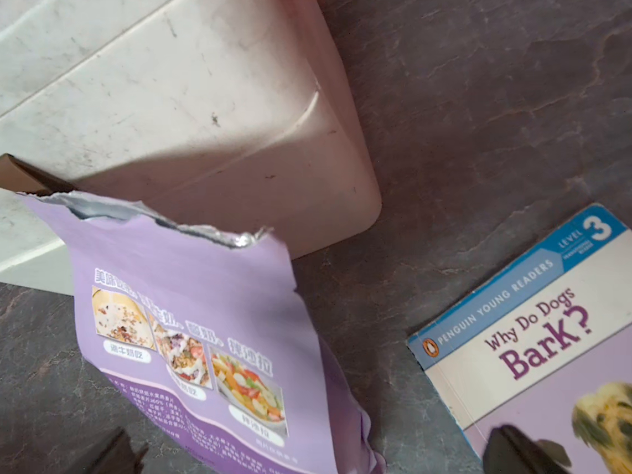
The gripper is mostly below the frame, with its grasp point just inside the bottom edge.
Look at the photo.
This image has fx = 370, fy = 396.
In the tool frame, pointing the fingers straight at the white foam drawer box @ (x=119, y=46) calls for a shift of 6.7 cm to the left and 8.5 cm up.
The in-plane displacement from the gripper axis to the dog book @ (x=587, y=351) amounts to 16.9 cm to the right and 7.0 cm down.
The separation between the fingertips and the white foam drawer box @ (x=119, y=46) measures 13.5 cm.
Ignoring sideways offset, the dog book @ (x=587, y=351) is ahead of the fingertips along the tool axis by 11.2 cm.
